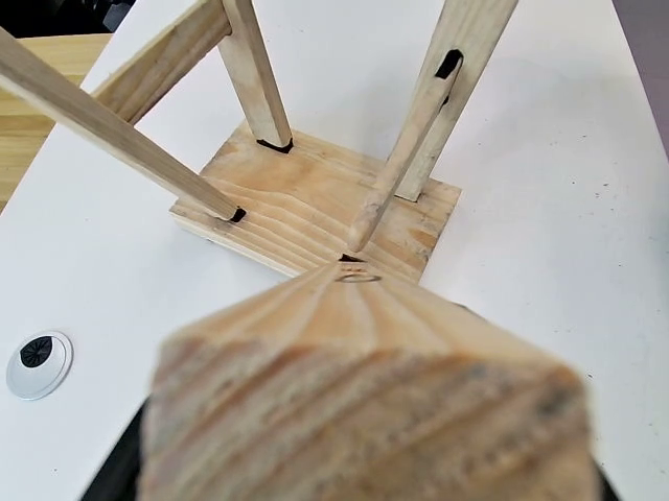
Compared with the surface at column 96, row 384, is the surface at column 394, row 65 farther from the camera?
yep
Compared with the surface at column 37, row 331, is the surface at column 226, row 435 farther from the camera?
nope
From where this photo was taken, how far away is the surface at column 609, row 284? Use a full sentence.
From the viewpoint of this photo, the surface at column 609, row 284 is 26.5 centimetres away.
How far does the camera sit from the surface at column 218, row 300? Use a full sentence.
The image puts the surface at column 218, row 300 at a depth of 28.8 centimetres.
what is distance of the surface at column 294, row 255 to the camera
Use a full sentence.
The camera is separated from the surface at column 294, row 255 by 26.8 centimetres.
